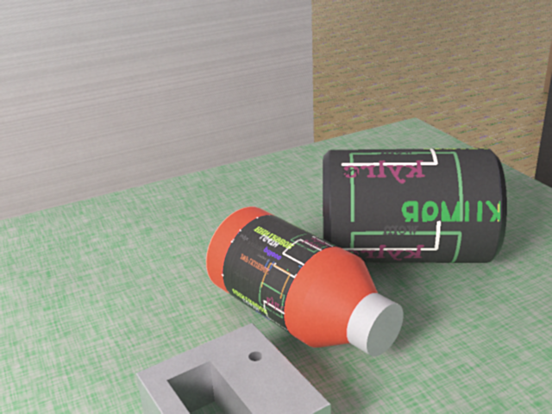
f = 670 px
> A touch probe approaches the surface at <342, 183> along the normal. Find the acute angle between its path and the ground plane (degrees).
51
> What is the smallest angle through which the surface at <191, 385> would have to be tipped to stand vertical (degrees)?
0
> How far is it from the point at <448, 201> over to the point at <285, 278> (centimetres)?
11.4
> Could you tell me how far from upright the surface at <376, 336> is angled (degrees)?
0
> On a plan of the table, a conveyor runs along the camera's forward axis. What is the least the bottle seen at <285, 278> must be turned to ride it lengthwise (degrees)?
42
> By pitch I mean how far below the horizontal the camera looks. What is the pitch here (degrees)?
29
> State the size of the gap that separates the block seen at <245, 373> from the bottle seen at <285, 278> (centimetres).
1.5
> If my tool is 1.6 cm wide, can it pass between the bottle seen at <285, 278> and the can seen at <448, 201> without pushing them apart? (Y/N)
N
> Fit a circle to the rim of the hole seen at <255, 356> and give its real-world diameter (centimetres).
0.7
